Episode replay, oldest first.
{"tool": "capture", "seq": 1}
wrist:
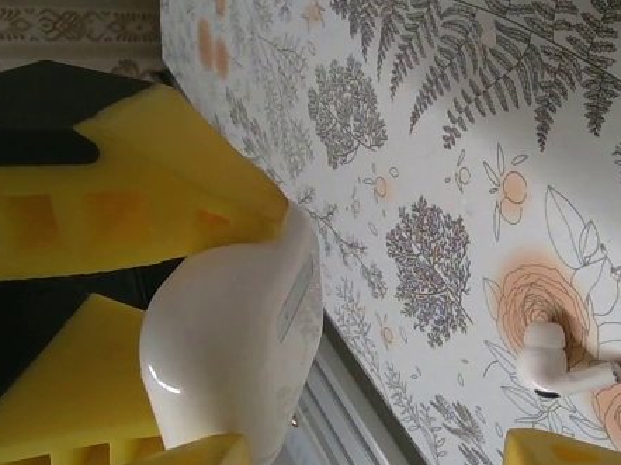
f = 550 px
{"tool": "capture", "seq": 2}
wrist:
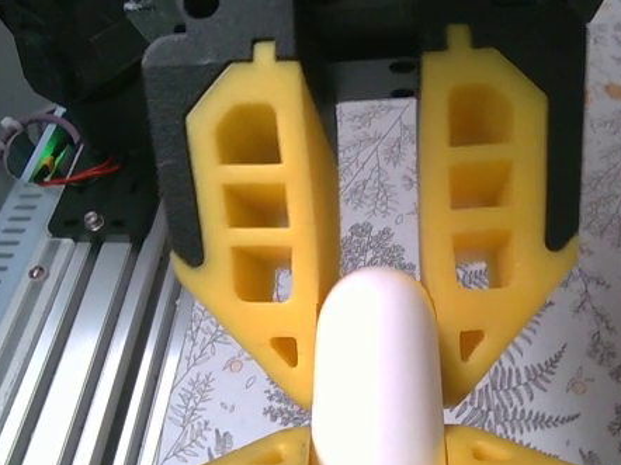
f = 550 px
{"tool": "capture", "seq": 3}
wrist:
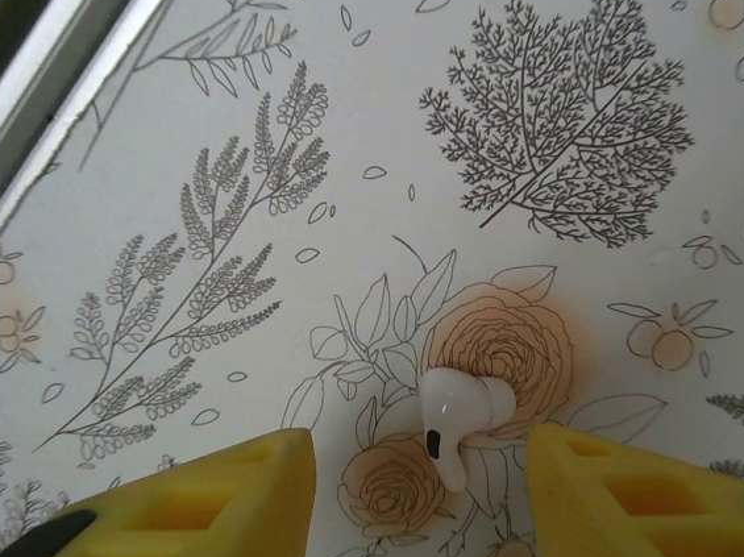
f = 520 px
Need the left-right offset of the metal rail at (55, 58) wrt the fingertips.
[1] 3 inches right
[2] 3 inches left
2
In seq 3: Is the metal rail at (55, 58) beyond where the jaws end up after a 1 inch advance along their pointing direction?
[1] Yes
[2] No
1
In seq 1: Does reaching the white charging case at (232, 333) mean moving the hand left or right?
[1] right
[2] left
2
